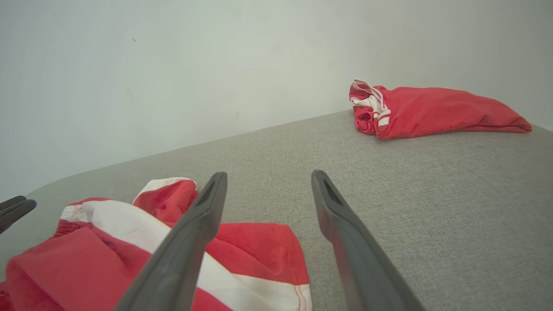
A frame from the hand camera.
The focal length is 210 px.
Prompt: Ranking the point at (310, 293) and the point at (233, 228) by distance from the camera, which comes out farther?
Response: It's the point at (233, 228).

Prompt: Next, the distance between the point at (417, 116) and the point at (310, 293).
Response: About 26.5 centimeters.

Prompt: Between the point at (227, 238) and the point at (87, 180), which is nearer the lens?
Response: Closer: the point at (227, 238)

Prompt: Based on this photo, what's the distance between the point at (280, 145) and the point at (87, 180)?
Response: ~34.6 centimeters

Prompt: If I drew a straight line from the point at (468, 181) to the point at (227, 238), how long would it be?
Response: 23.9 centimeters or so.

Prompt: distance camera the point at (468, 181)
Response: I'd say 20.6 centimeters.

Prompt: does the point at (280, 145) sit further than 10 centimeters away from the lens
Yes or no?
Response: yes

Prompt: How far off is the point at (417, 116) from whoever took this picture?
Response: 28.2 centimeters.

